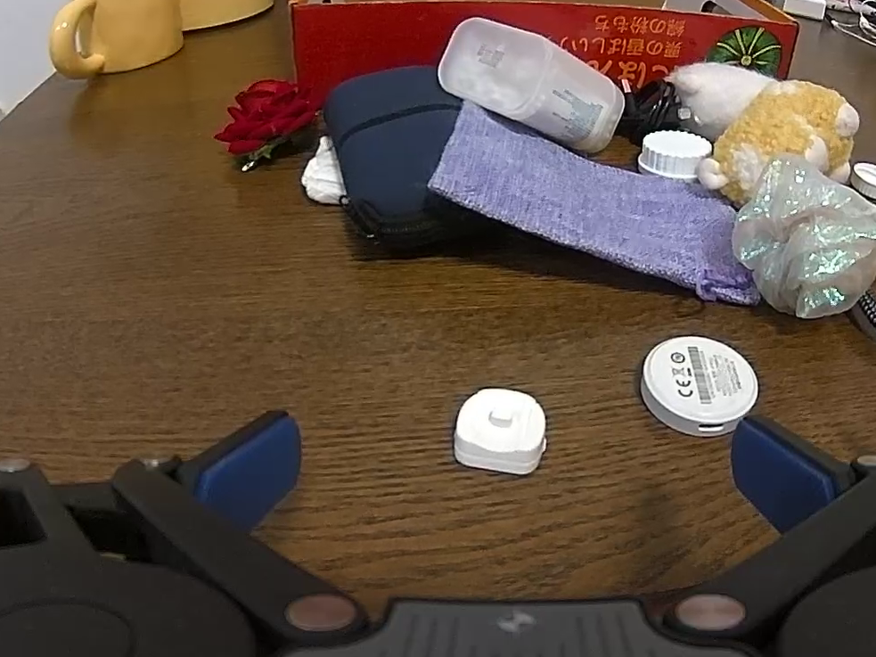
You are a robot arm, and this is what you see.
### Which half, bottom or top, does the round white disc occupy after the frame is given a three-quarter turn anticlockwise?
bottom

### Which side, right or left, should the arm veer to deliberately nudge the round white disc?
right

